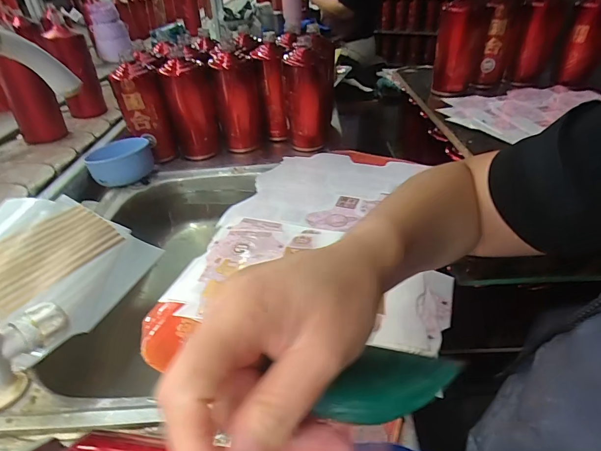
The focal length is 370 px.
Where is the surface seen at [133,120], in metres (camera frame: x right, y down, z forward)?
(-0.285, -0.180, 0.632)

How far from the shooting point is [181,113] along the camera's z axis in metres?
0.65

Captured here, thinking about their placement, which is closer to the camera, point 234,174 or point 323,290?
point 323,290

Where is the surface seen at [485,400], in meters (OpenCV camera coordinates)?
(0.195, 0.185, 0.391)

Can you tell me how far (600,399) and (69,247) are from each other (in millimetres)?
558

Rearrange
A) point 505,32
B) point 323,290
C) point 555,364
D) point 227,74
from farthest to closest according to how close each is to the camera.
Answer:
point 505,32, point 227,74, point 555,364, point 323,290

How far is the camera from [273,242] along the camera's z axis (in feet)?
1.57

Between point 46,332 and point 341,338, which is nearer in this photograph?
point 341,338

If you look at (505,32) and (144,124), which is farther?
(505,32)

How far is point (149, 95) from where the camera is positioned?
609mm

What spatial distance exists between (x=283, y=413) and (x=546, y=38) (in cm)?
91.5

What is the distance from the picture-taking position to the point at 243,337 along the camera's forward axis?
0.463 ft

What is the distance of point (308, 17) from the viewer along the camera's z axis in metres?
1.37

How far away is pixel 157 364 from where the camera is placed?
0.35m

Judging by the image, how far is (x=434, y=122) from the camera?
73.9 cm

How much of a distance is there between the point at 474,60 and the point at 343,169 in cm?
40.9

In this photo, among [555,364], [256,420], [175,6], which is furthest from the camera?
[175,6]

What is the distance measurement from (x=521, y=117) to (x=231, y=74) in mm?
518

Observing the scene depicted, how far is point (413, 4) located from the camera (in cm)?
180.1

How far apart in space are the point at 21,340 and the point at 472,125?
679 mm

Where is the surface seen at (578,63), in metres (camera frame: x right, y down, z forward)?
(0.542, -0.315, 0.721)

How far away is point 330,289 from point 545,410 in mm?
156

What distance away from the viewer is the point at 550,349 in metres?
0.23
